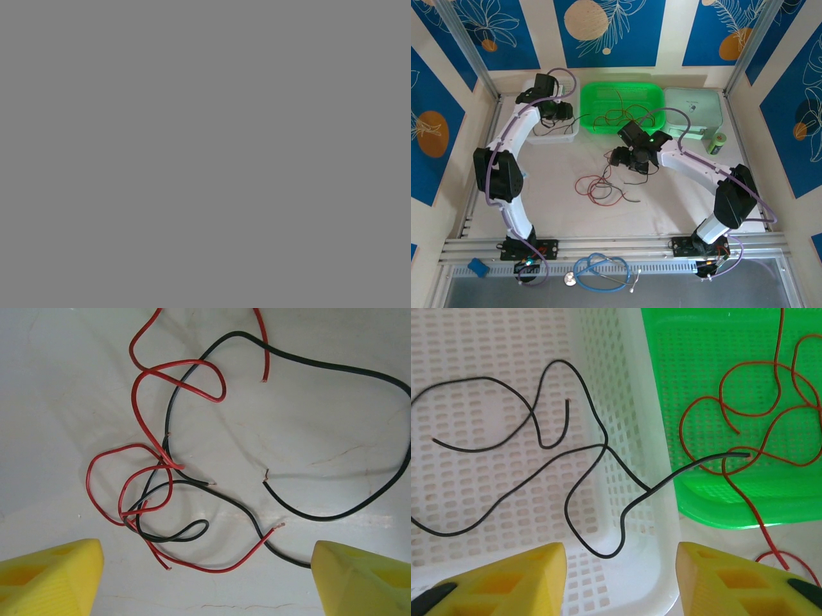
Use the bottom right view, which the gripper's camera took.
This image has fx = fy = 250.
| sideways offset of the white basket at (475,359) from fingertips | 5.7 inches to the left |
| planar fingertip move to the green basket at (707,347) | 4.0 inches to the right / 2.6 inches up |
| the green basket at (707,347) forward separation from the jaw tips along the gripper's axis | 10.0 inches |
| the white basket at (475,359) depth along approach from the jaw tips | 7.9 inches |
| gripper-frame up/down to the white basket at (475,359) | 2.2 inches up |
